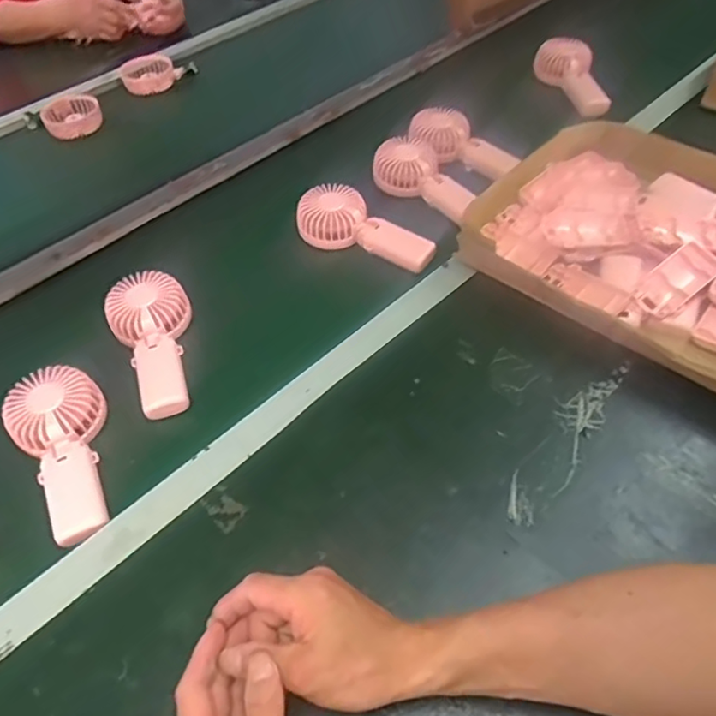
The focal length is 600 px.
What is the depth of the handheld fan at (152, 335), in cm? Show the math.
Edges: (133, 274), (187, 409)
Actual span ≈ 15.6 cm
Span in pixels = √((187 - 133)² + (409 - 274)²) = 145 px
Distance = focal length · actual span / span in pixels = 600 · 15.6 / 145 = 64.6 cm
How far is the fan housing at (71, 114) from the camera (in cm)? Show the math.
Edges: (39, 117), (103, 117)
Actual span ≈ 10.3 cm
Span in pixels = 103 - 39 = 64 px
Distance = focal length · actual span / span in pixels = 600 · 10.3 / 64 = 96.6 cm
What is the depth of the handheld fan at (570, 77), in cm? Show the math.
Edges: (540, 45), (610, 106)
Actual span ≈ 14.6 cm
Span in pixels = √((610 - 540)² + (106 - 45)²) = 93 px
Distance = focal length · actual span / span in pixels = 600 · 14.6 / 93 = 94.2 cm
